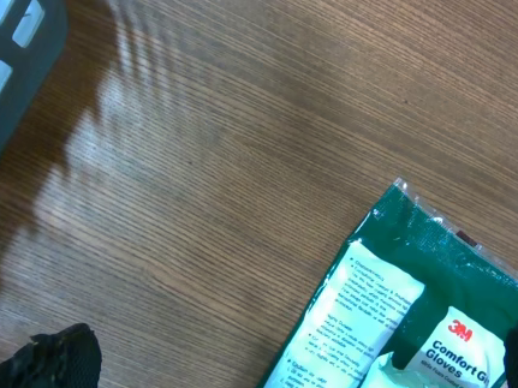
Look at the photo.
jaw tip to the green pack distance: 15.8 cm
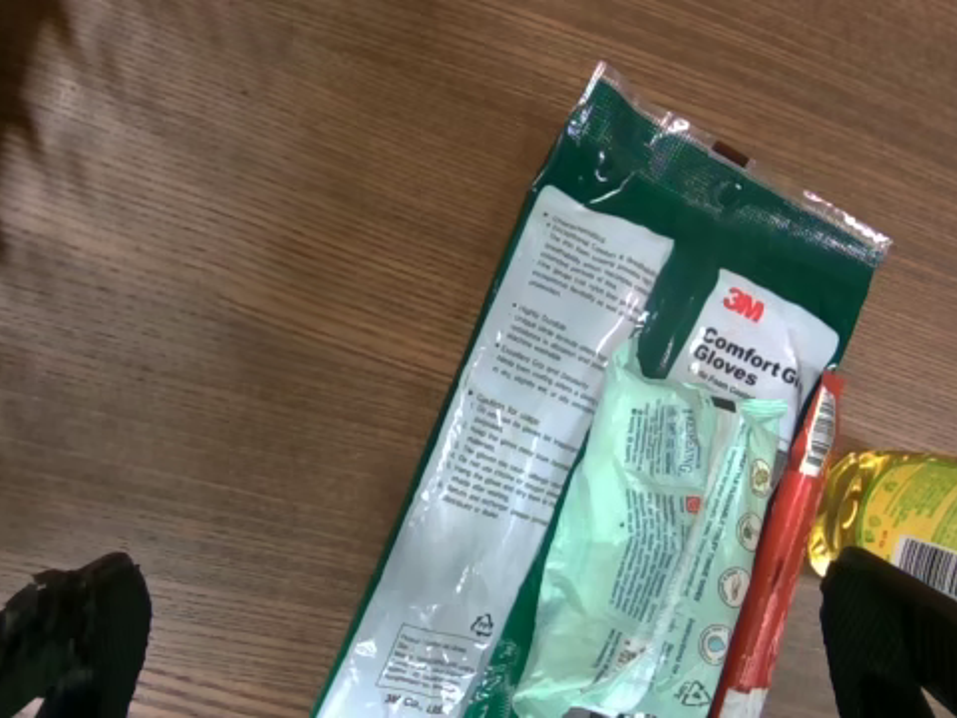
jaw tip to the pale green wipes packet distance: 11.8 cm
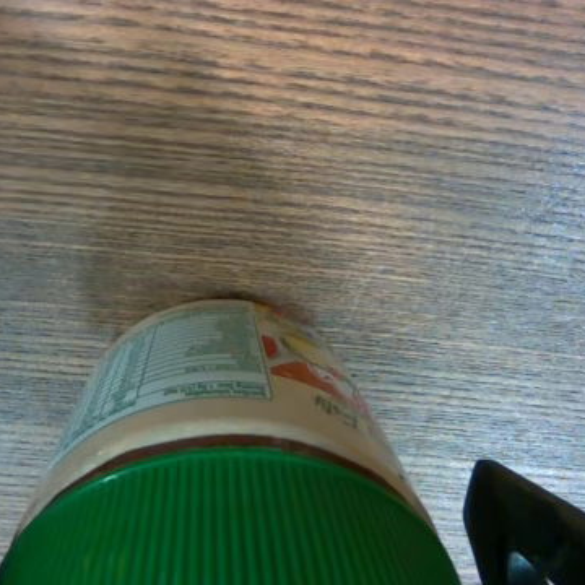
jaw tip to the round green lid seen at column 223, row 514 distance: 3.8 cm
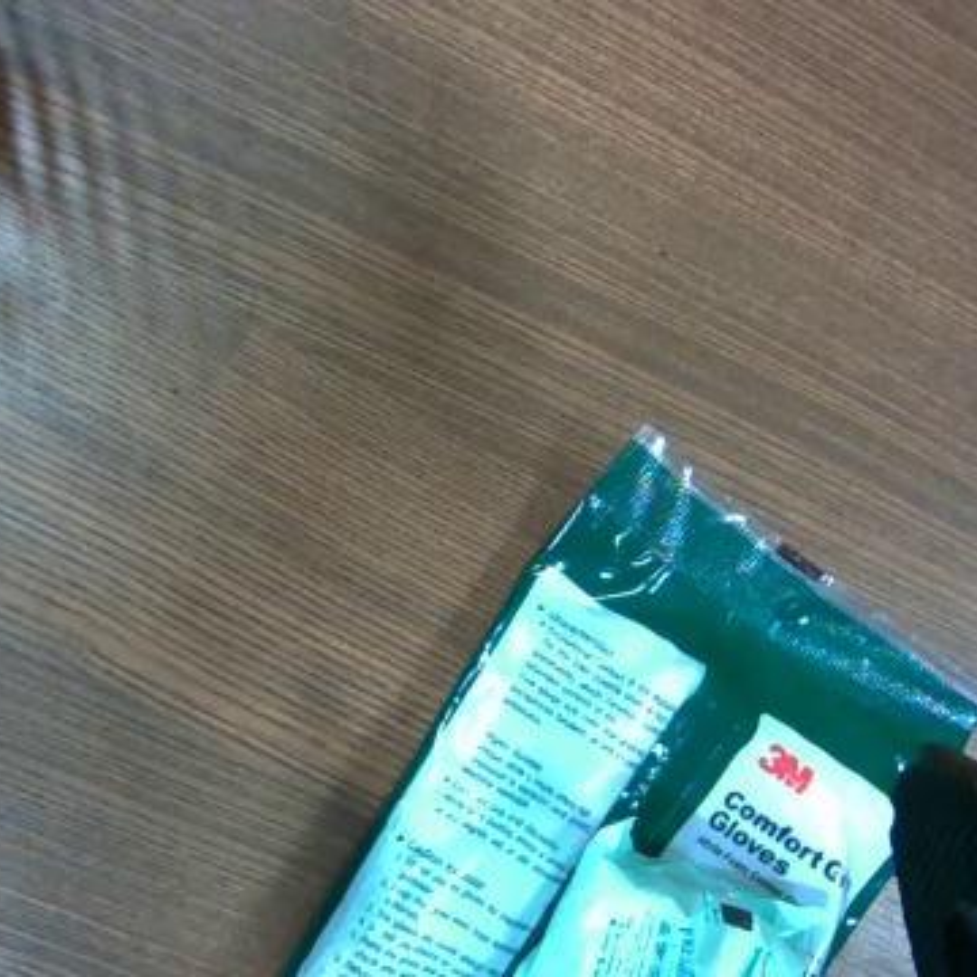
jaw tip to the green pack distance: 15.6 cm
